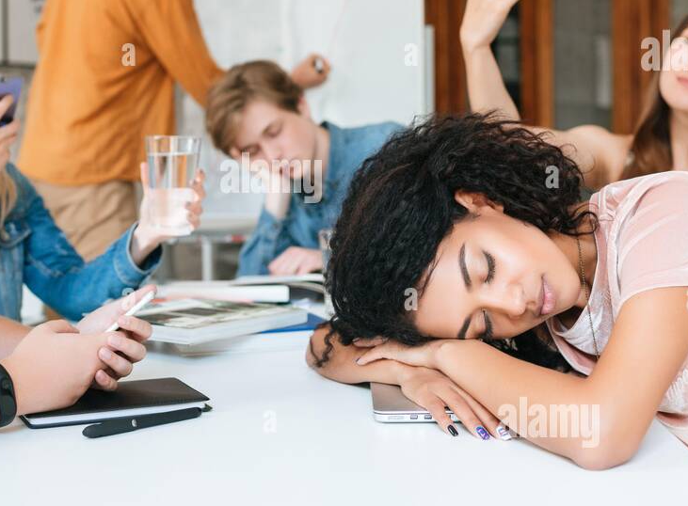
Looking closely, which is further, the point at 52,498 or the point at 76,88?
the point at 76,88

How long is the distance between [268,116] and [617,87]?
407 centimetres

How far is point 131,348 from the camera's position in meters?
1.13

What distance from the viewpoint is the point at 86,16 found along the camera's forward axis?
2.94 metres

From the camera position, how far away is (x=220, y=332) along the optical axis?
4.59 feet

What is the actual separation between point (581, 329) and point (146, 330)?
513 mm

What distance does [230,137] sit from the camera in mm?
2555

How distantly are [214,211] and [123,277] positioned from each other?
2.25 m

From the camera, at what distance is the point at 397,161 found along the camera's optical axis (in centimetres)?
123

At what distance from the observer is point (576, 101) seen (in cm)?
627

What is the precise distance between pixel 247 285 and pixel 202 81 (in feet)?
4.21

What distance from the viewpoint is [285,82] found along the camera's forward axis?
2.59m

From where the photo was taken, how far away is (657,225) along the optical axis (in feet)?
3.49

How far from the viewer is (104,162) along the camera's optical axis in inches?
120

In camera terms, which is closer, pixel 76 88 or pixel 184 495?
pixel 184 495

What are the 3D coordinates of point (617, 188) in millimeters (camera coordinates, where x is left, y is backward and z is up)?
(-323, -1199, 77)

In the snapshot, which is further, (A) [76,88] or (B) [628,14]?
(B) [628,14]

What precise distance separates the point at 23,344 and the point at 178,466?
28cm

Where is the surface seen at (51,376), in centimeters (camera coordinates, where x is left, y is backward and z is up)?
(32, -106, -13)

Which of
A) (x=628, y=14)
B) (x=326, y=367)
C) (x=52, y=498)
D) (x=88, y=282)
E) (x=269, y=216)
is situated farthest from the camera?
(x=628, y=14)

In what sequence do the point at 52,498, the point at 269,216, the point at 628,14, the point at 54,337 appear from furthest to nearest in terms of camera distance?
the point at 628,14
the point at 269,216
the point at 54,337
the point at 52,498

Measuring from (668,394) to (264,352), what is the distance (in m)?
0.58

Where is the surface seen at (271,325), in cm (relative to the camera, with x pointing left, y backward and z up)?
(11, -151, -11)
